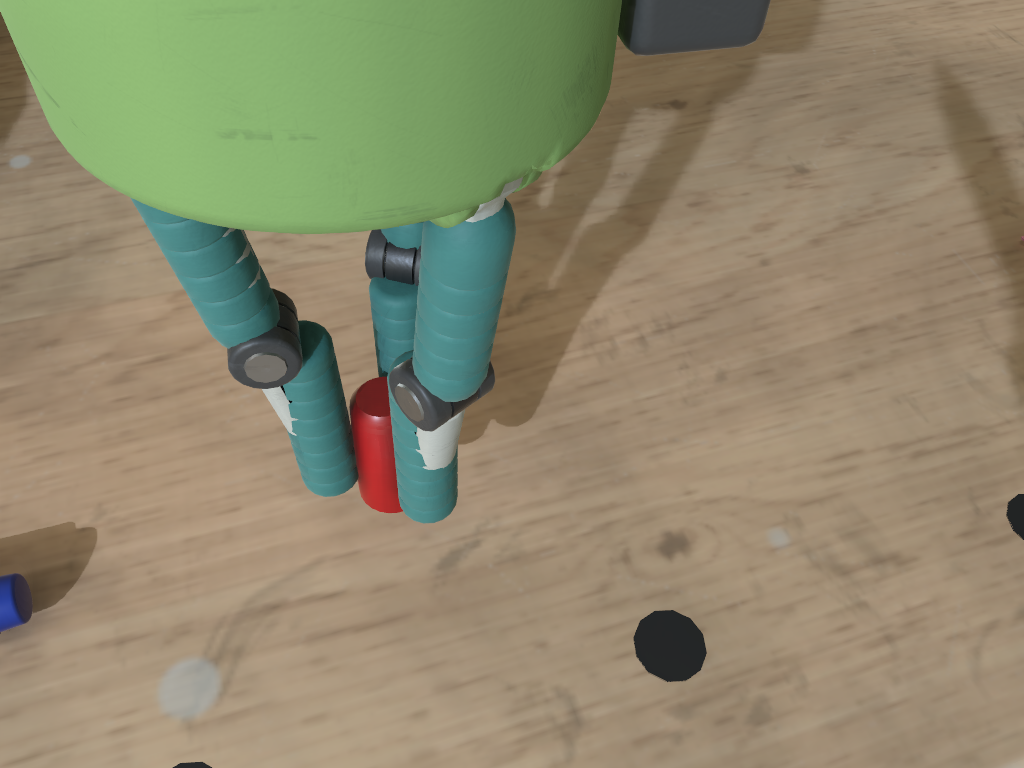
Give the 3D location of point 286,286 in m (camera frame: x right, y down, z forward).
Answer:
(-0.076, -0.033, 0.279)

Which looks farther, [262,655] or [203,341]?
[203,341]

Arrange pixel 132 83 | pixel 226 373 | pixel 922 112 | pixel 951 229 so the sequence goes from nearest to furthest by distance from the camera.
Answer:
pixel 132 83 → pixel 226 373 → pixel 951 229 → pixel 922 112

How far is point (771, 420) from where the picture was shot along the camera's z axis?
0.258 metres

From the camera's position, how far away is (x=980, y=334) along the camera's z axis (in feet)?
0.936

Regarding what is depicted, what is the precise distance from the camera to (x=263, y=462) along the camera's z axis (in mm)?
238

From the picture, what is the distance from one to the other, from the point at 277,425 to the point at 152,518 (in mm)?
42

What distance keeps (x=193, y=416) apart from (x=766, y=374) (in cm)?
17.9

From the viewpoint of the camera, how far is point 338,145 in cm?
9.1

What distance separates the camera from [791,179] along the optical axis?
0.329 meters

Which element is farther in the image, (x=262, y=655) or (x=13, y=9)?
(x=262, y=655)

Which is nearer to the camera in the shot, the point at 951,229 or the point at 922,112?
the point at 951,229

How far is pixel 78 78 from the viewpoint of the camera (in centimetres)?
9.1

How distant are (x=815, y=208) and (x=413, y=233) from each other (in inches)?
8.05

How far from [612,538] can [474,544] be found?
0.126 ft

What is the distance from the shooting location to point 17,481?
0.753ft

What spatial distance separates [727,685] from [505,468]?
83 mm

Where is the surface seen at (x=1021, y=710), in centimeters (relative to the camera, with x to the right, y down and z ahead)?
(12.8, 8.2, 20.9)

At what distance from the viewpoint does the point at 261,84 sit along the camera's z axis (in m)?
0.085

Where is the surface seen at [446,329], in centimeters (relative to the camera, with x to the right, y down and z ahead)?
(-1.1, -0.9, 13.3)

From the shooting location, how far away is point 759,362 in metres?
0.272

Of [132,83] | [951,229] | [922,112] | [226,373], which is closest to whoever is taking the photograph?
[132,83]
